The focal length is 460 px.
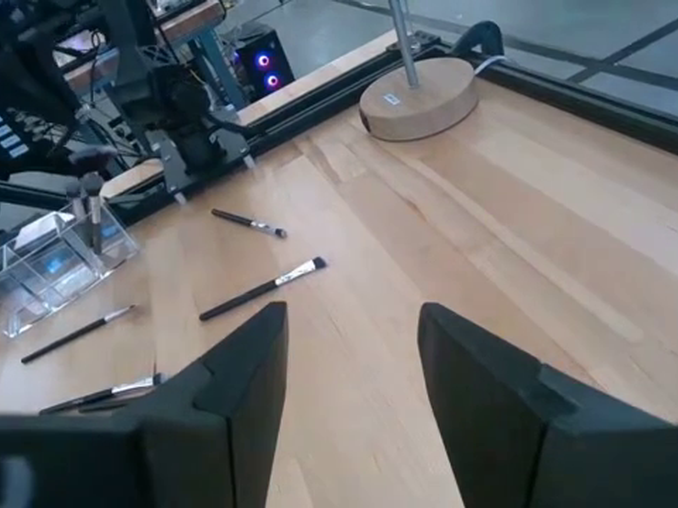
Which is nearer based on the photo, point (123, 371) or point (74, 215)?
point (123, 371)

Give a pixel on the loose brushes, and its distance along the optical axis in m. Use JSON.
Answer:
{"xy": [263, 288], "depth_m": 0.439}

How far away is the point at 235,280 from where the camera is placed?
18.39 inches

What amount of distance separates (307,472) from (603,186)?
0.327 meters

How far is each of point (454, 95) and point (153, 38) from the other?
36.5 centimetres

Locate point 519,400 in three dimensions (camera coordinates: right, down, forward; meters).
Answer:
(0.025, 0.021, 0.066)

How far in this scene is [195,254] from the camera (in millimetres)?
523

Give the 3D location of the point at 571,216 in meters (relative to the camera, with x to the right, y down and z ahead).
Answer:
(0.189, -0.031, 0.381)

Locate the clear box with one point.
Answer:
(40, 268)

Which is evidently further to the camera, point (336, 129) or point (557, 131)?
point (336, 129)

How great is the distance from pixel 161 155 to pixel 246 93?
6.457ft

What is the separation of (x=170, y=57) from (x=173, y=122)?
78mm

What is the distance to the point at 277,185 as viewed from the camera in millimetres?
574

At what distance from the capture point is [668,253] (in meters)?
0.328

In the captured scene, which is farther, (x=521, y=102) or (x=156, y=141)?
(x=156, y=141)

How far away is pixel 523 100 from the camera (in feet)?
1.720

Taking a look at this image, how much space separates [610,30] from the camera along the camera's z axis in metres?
2.222

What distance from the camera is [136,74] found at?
1.720ft

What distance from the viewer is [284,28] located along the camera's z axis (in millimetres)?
4072
